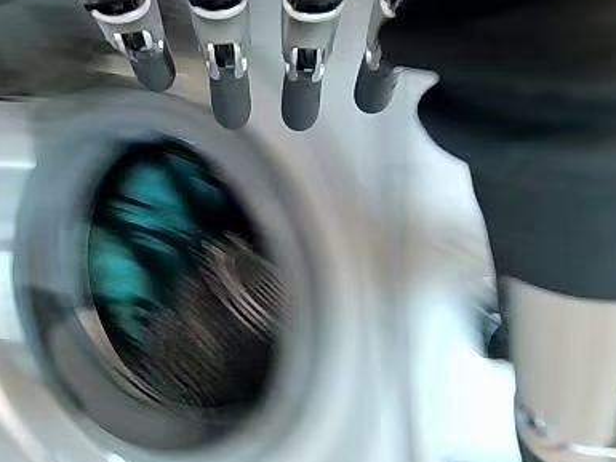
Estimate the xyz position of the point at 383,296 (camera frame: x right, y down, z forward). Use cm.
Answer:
(4.6, 4.1, 31.0)

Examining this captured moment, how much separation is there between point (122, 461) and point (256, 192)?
0.959 feet

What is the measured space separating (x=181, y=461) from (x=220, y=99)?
13.64 inches

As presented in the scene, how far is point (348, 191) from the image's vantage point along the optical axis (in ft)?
1.01

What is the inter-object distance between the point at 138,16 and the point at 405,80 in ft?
0.61

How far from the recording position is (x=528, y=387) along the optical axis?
0.08 metres

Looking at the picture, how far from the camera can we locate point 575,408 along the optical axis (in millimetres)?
77

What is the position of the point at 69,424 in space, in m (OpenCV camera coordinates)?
(-0.229, 0.186, 0.468)

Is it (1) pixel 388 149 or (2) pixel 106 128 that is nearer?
(1) pixel 388 149

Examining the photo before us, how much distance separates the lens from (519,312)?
76 mm

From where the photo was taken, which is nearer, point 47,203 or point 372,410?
point 372,410

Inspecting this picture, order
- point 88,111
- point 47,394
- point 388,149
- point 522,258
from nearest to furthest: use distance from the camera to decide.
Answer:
point 522,258 < point 388,149 < point 88,111 < point 47,394

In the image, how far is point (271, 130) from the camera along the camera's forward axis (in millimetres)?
327

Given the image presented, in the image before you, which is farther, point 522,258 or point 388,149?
point 388,149

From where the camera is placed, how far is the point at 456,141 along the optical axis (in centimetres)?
6.7

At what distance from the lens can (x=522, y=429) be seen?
3.50 inches

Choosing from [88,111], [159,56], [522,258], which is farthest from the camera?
[88,111]

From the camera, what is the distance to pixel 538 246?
66 millimetres

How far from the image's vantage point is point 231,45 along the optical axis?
15.7cm

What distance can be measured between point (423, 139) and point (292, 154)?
0.09m

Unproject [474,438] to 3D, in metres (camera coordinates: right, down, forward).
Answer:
(0.098, 0.124, 0.300)

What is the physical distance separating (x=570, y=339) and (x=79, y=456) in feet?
1.69
